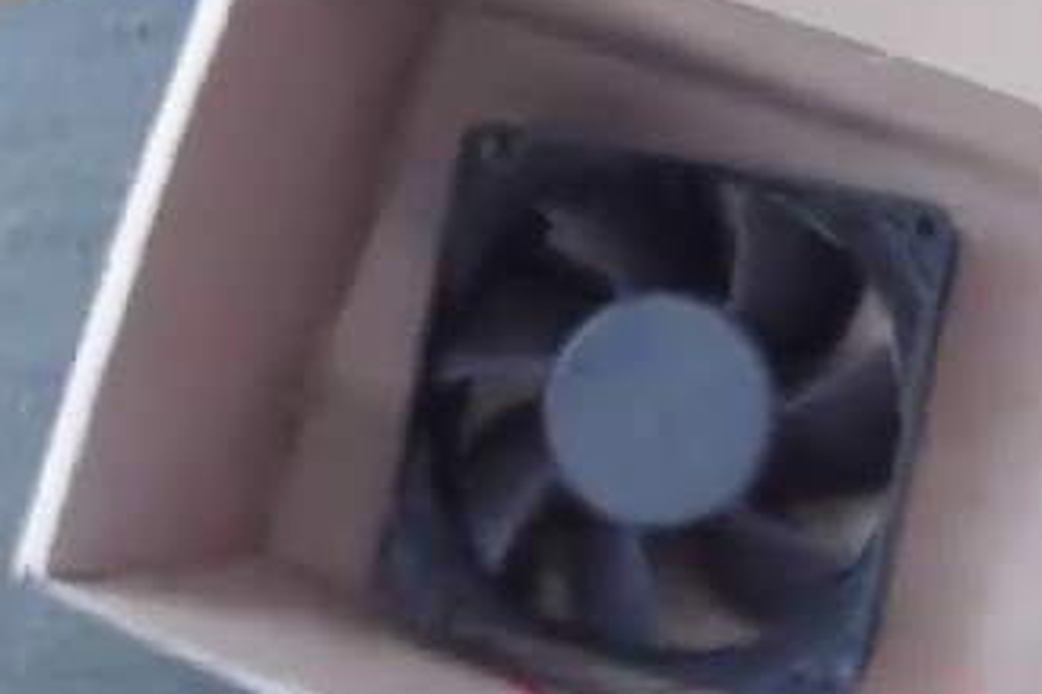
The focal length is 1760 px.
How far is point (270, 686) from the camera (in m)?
0.275
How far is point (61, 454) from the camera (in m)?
0.278
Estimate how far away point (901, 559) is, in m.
0.333
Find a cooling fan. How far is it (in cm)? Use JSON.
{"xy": [676, 366], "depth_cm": 31.3}
